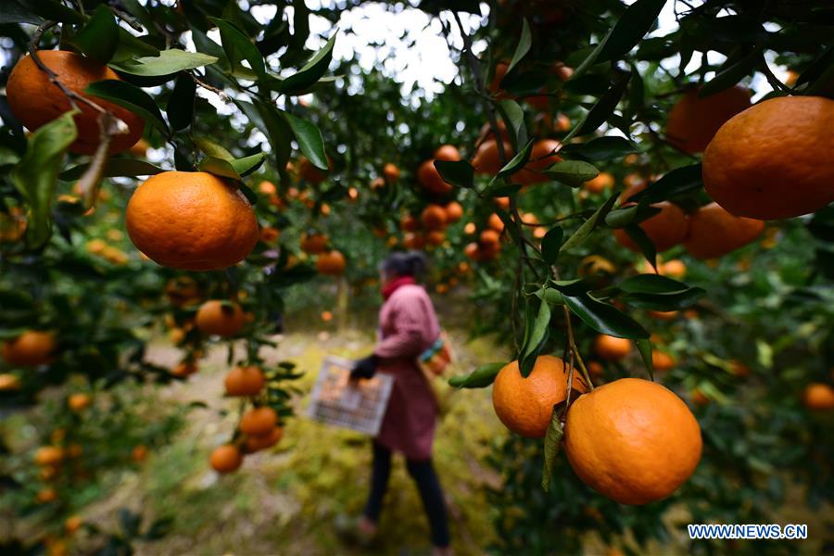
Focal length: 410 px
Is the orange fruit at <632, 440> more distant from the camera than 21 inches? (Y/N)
N
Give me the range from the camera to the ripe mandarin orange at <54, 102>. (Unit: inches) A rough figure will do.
9
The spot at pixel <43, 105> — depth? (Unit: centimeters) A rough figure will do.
23
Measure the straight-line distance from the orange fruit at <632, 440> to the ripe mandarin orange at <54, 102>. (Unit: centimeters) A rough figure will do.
37
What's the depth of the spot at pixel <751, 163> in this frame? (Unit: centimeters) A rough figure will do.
22
